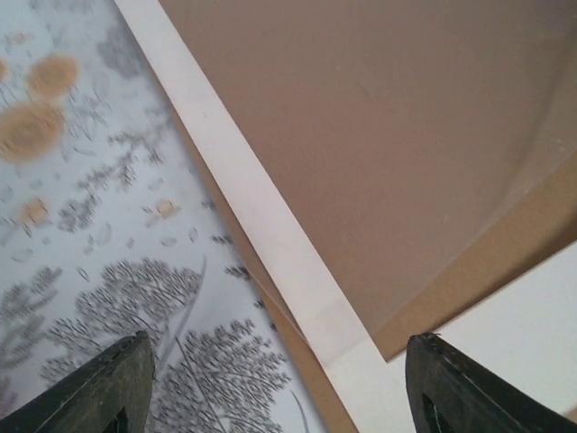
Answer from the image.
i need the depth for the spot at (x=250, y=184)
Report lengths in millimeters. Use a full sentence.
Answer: The distance between the lens and the spot at (x=250, y=184) is 199 millimeters.
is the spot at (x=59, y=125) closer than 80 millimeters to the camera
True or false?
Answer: False
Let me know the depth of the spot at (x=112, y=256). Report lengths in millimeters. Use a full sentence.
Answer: From the lens, the spot at (x=112, y=256) is about 183 millimeters away.
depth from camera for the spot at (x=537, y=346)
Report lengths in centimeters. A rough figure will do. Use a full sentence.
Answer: In this image, the depth of the spot at (x=537, y=346) is roughly 18 centimeters.
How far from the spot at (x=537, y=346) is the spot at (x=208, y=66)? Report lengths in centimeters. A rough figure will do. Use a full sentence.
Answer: A straight line from the spot at (x=208, y=66) to the spot at (x=537, y=346) would be 22 centimeters long.
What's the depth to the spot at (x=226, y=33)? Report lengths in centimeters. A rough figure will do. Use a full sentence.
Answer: The spot at (x=226, y=33) has a depth from the camera of 24 centimeters.
